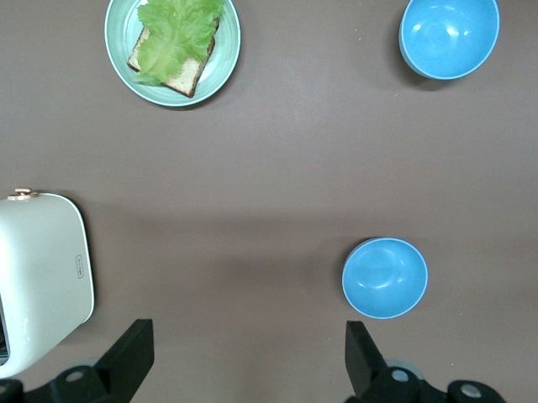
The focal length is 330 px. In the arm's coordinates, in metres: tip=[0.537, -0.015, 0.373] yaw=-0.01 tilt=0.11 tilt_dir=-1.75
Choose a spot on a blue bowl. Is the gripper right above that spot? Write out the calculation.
Blue bowl: pixel (385, 270)
Going straight down, the gripper lands at: (269, 197)
Error right in the picture ≈ 0.194 m
Error up in the picture ≈ -0.127 m
Picture right, in the arm's axes = (cos(yaw), sin(yaw)) = (cos(-0.01), sin(-0.01)) = (1.000, -0.010)
Picture up, in the arm's axes = (-sin(yaw), cos(yaw)) = (0.010, 1.000)
Move = error right × picture right + error up × picture up = 0.194 × (1.000, -0.010) + (-0.127) × (0.010, 1.000) = (0.193, -0.129) m
New position = tip + move = (0.537, -0.015) + (0.193, -0.129) = (0.730, -0.144) m
Length of the move = √(0.193² + (-0.129)²) = 0.232 m
Lined up (within 0.02 m)? 0.232 ≥ 0.02, so no
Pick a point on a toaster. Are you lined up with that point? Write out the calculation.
Toaster: pixel (45, 269)
Going straight down, the gripper lands at: (269, 197)
Error right in the picture ≈ -0.302 m
Error up in the picture ≈ -0.073 m
Picture right, in the arm's axes = (cos(yaw), sin(yaw)) = (cos(-0.01), sin(-0.01)) = (1.000, -0.010)
Picture up, in the arm's axes = (-sin(yaw), cos(yaw)) = (0.010, 1.000)
Move = error right × picture right + error up × picture up = -0.302 × (1.000, -0.010) + (-0.073) × (0.010, 1.000) = (-0.303, -0.070) m
New position = tip + move = (0.537, -0.015) + (-0.303, -0.070) = (0.234, -0.085) m
Length of the move = √((-0.303)² + (-0.070)²) = 0.311 m
Lined up (within 0.02 m)? 0.311 ≥ 0.02, so no
